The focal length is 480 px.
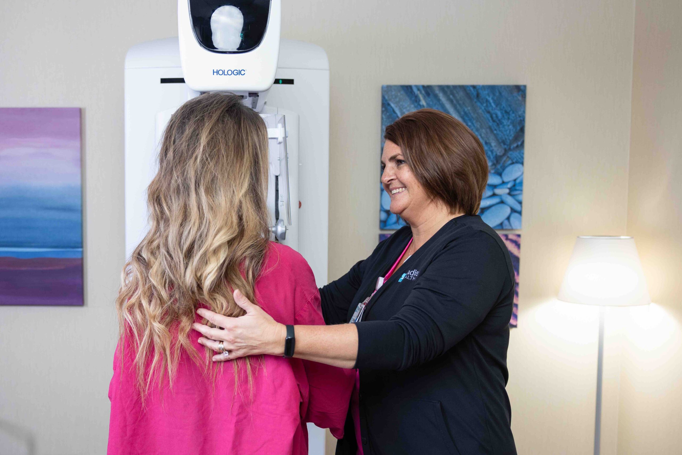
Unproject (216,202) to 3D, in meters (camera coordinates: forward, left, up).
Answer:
(0.90, 0.23, 0.05)

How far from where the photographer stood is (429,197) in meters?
1.29

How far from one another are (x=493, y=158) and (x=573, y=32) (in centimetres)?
72

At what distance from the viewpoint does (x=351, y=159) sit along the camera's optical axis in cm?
234

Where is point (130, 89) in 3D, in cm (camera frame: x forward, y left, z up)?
(167, 73, 48)

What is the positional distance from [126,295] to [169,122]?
350 mm

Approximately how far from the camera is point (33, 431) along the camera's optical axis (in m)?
2.39

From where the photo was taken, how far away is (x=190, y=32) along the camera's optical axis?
1233 millimetres

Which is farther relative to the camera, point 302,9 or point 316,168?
point 302,9

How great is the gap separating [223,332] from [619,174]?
2.22 metres

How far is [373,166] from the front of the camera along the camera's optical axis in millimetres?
2336

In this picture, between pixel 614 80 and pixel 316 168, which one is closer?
pixel 316 168

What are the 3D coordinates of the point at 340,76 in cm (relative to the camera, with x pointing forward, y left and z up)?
(231, 0, 72)

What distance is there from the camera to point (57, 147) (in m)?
2.29

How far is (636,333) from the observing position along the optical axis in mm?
2258

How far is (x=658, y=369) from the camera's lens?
210 cm

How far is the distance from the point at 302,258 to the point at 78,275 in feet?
5.83

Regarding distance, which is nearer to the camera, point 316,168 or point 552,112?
point 316,168

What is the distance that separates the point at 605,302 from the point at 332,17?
1.77m

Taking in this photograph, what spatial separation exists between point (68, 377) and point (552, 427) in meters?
2.42

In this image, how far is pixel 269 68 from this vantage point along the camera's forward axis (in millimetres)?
1272
